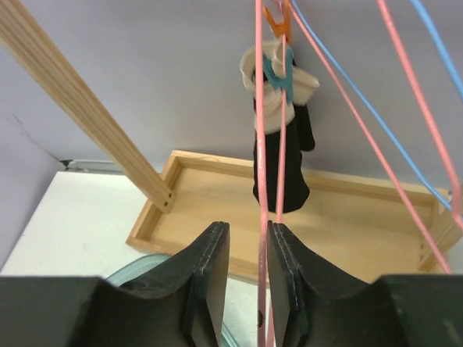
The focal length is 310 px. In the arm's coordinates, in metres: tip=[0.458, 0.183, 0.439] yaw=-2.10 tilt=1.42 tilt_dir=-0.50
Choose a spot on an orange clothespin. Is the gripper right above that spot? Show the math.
Orange clothespin: pixel (283, 28)
Going straight down, the gripper lands at: (299, 330)
Error right in the picture ≈ 0.028 m (measured parallel to the ground, though from here the point appears left of the landing spot)
Error up in the picture ≈ 0.311 m
Picture right, in the arm's axes = (cos(yaw), sin(yaw)) = (cos(-2.10), sin(-2.10)) = (-0.505, -0.863)
Picture up, in the arm's axes = (-sin(yaw), cos(yaw)) = (0.863, -0.505)
Move = error right · picture right + error up · picture up = 0.028 · (-0.505, -0.863) + 0.311 · (0.863, -0.505) = (0.254, -0.181) m
Goal = tip + move = (0.458, 0.183) + (0.254, -0.181) = (0.712, 0.002) m
Distance to move = √(0.254² + (-0.181)²) = 0.312 m
Lined up (within 0.02 m)? 0.312 ≥ 0.02, so no
